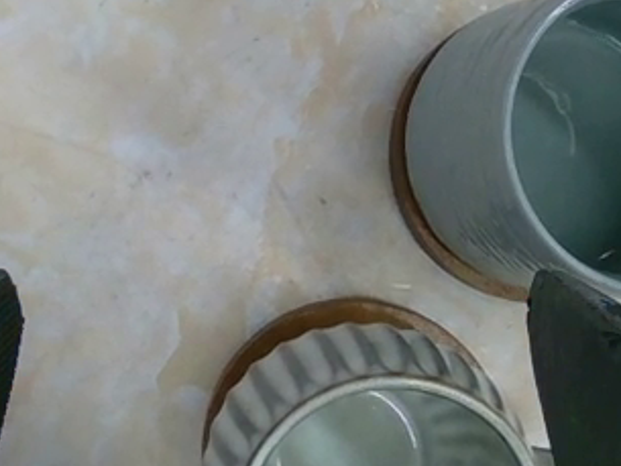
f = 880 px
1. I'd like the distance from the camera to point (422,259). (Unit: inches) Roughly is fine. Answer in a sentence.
Point (422,259) is at a depth of 13 inches.
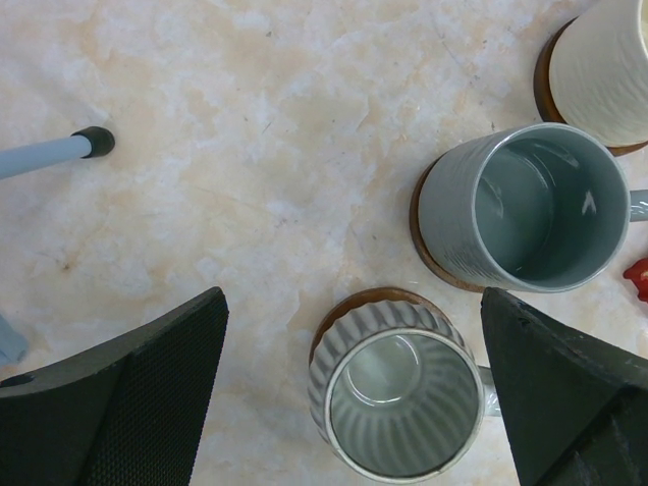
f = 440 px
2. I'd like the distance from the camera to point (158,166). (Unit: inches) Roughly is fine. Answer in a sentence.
Point (158,166) is at a depth of 12 inches.
